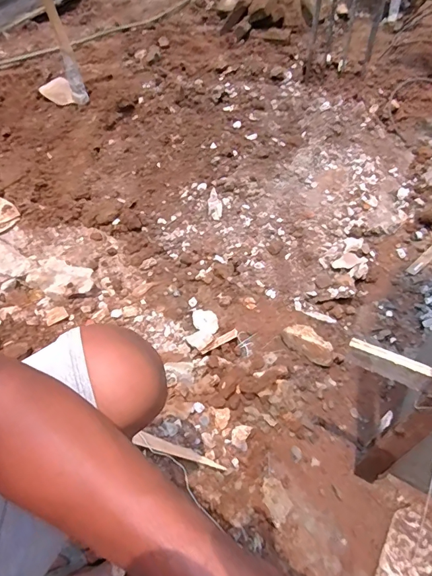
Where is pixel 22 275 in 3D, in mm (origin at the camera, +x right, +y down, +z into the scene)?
(-514, -34, 1082)

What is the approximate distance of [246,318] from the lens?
104.0 cm

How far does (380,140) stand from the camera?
4.741 feet

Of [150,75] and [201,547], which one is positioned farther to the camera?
[150,75]

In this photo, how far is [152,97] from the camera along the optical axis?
62.78 inches

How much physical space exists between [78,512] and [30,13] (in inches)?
104.87

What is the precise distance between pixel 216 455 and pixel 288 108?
4.271 ft

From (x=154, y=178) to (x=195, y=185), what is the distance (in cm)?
14.6

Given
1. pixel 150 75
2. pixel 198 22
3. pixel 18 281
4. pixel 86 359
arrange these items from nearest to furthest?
pixel 86 359 → pixel 18 281 → pixel 150 75 → pixel 198 22

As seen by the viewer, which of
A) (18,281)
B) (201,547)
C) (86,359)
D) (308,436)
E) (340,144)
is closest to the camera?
(201,547)

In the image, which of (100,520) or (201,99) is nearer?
(100,520)

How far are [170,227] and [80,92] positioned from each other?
82.1 centimetres

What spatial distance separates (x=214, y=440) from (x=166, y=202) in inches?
31.27

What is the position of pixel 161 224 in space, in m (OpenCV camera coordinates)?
(-0.167, -0.195, 1.248)

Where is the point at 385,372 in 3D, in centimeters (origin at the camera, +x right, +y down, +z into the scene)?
(21.3, 10.7, 51.3)

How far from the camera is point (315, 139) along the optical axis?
1.427m

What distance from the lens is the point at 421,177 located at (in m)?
1.421

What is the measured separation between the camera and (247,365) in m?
0.899

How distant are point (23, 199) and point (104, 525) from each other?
4.185ft

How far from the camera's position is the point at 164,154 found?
55.78 inches

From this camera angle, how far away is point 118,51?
1977mm

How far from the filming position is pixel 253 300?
1.072m

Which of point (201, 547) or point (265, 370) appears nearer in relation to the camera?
point (201, 547)
